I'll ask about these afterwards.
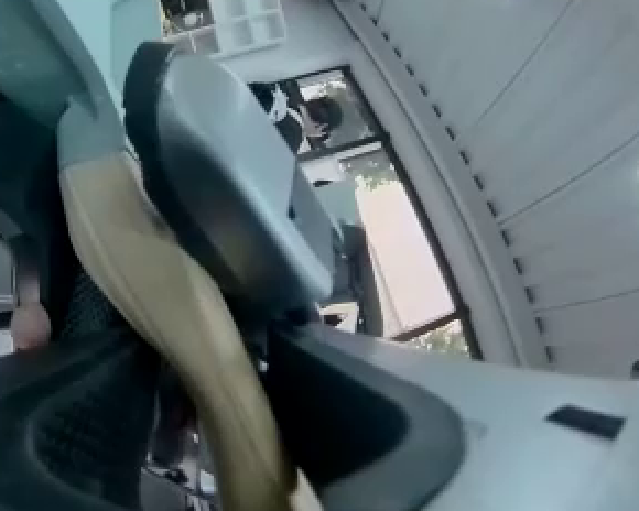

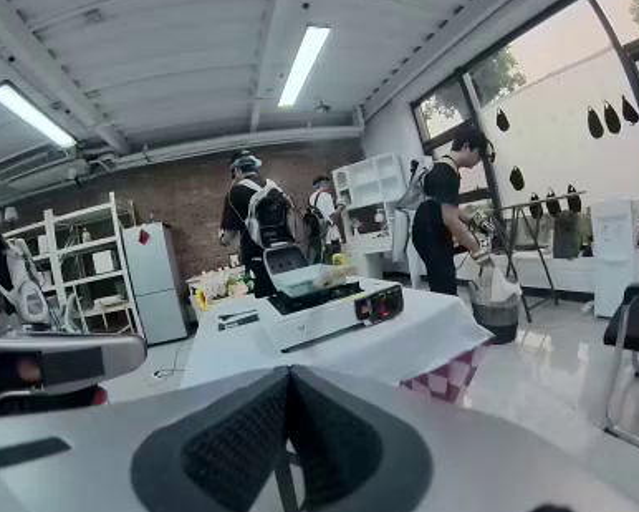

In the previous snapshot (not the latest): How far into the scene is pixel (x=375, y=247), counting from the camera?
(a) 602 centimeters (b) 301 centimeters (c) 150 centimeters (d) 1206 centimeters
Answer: (b) 301 centimeters
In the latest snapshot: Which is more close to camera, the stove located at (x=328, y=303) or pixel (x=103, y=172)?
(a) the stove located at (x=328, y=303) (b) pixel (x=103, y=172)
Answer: (a) the stove located at (x=328, y=303)
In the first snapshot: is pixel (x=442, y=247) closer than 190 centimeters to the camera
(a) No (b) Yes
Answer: (a) No
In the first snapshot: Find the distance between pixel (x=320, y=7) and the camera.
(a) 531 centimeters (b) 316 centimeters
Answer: (b) 316 centimeters
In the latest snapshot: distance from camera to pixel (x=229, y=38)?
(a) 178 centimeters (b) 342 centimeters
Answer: (a) 178 centimeters
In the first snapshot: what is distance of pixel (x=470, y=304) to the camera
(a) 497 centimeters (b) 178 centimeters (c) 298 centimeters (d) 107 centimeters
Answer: (c) 298 centimeters
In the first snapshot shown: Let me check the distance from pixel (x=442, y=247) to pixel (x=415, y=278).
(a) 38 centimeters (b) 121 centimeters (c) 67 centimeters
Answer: (a) 38 centimeters
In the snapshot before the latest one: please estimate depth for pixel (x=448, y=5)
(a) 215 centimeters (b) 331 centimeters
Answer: (a) 215 centimeters
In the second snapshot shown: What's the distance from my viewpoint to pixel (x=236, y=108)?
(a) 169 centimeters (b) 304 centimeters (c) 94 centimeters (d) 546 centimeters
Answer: (b) 304 centimeters
